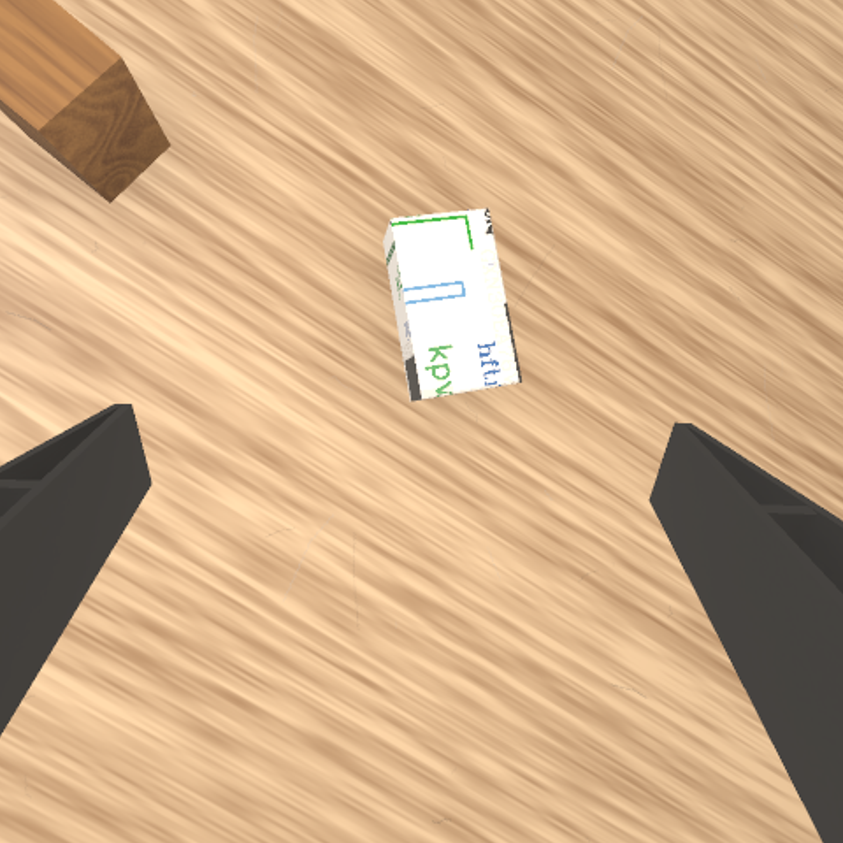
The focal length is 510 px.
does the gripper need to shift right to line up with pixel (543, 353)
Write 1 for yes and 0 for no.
1
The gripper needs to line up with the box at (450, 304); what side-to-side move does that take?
Right by 1.4 centimeters.
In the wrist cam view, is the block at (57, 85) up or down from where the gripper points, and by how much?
Up by 5.9 centimeters.
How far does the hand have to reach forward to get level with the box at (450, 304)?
Approximately 8.6 centimeters.
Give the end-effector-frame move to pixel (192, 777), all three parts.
Left by 6.8 centimeters, then down by 13.5 centimeters, then forward by 0.9 centimeters.
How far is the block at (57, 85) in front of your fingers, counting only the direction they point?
Approximately 8.1 centimeters.
